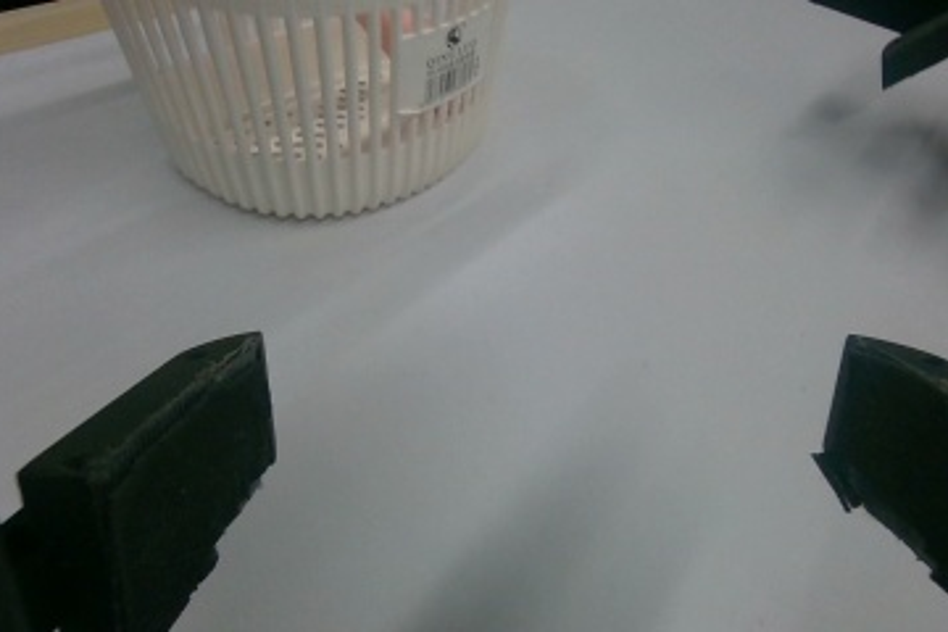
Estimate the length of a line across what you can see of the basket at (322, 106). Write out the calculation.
Physical span: about 13.4 cm
Edges: (151, 109), (488, 109)
Span in pixels = 488 - 151 = 337 px
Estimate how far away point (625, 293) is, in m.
0.231
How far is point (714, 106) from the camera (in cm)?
34.6
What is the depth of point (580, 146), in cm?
29.7
